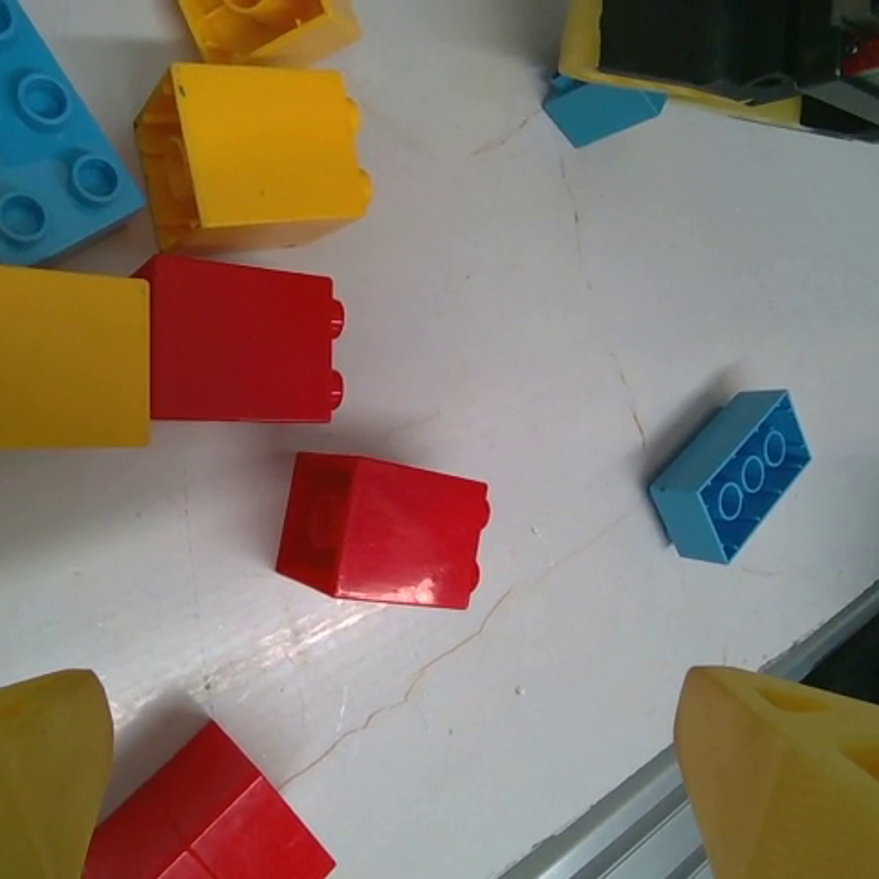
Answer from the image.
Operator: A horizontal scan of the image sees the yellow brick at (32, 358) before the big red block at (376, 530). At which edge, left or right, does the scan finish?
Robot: right
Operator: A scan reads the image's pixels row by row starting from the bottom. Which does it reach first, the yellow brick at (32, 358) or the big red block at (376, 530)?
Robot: the big red block
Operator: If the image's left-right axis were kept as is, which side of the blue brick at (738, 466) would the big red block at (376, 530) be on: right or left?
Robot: left
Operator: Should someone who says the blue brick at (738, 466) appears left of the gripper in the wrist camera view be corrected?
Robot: yes
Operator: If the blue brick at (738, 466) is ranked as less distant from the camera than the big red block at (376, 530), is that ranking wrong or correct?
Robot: wrong
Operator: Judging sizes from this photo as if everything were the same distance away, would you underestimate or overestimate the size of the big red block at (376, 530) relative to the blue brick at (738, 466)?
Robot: overestimate
